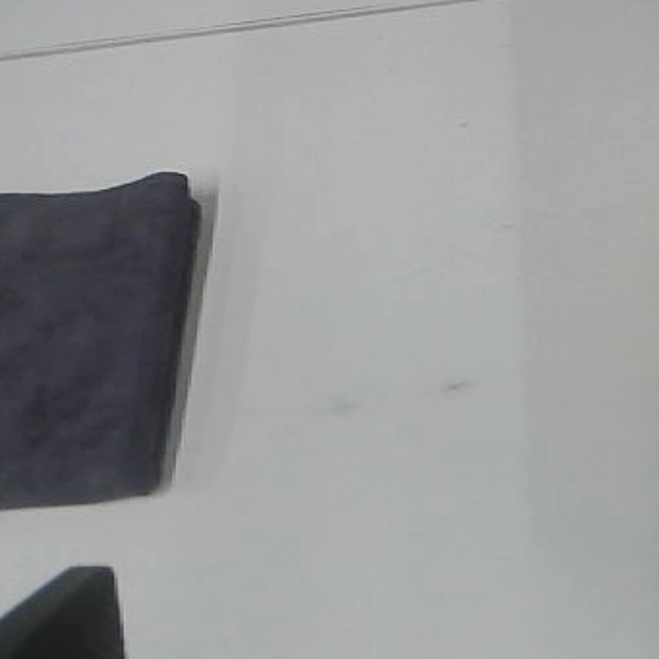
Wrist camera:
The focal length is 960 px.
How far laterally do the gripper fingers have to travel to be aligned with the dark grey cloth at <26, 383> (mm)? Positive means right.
-187
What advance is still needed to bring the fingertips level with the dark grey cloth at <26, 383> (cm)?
34.4
